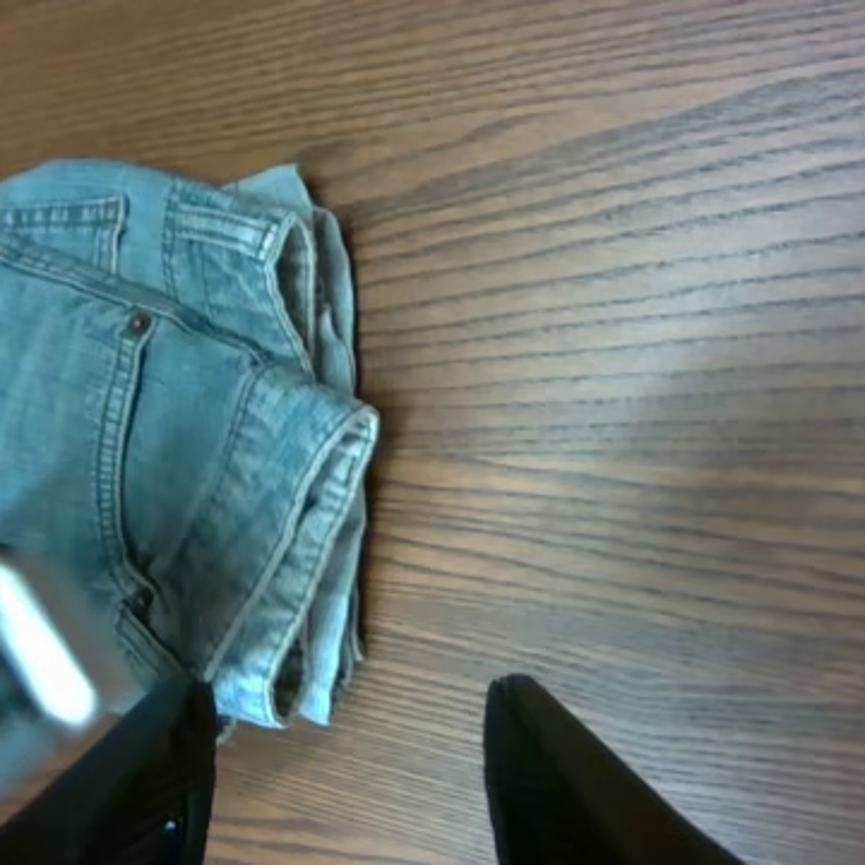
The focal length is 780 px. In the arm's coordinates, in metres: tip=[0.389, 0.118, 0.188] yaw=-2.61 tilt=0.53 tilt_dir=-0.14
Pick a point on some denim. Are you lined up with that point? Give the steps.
Denim: pixel (104, 373)
Spot straight below the gripper: (584, 472)
Error right in the image: about -0.172 m
Error up in the image: about 0.033 m
Image right, in the arm's axes = (cos(yaw), sin(yaw)) = (cos(-2.61), sin(-2.61)) = (-0.862, -0.507)
Image up, in the arm's axes = (-sin(yaw), cos(yaw)) = (0.507, -0.862)
Move = error right * image right + error up * image up = -0.172 * (-0.862, -0.507) + 0.033 * (0.507, -0.862) = (0.165, 0.059) m
Target = tip + move = (0.389, 0.118) + (0.165, 0.059) = (0.554, 0.177) m
Distance to move = sqrt(0.165^2 + 0.059^2) = 0.175 m
Lined up (within 0.02 m)? 0.175 >= 0.02, so no
